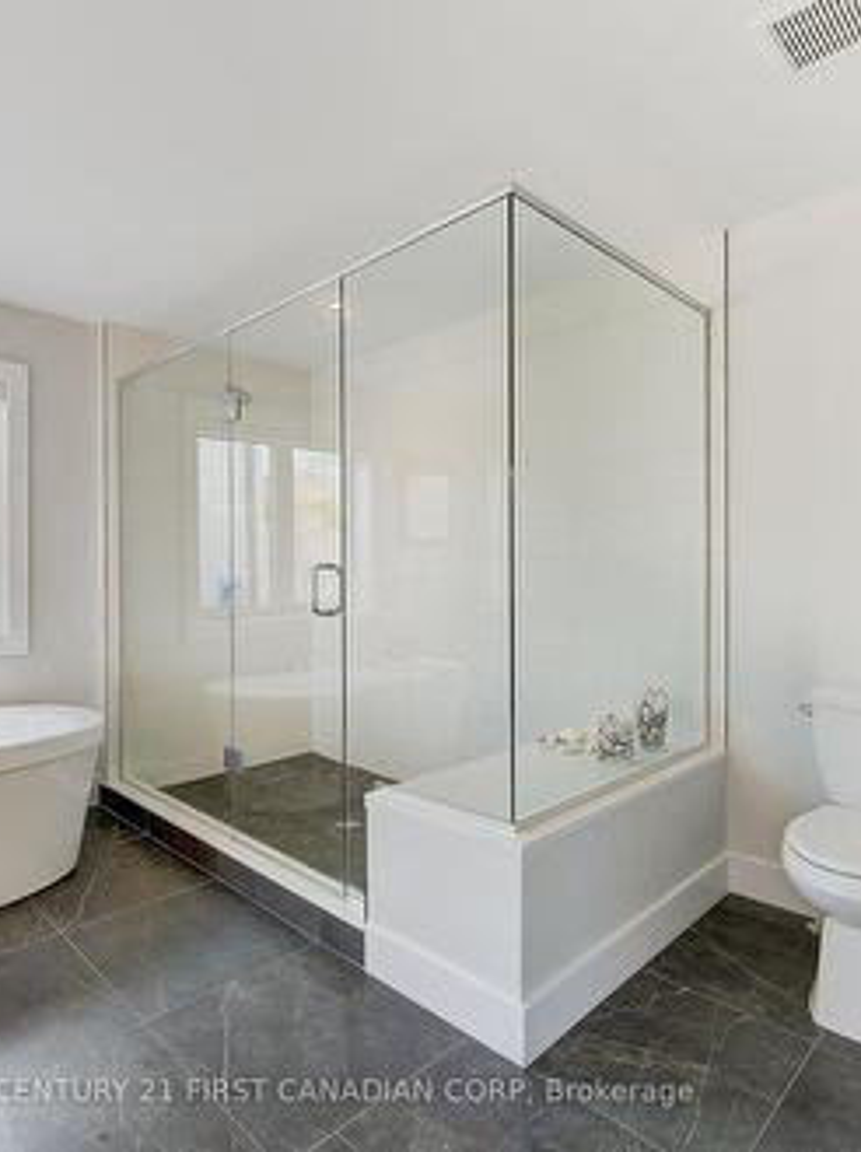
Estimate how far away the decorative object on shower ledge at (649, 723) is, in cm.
245.7
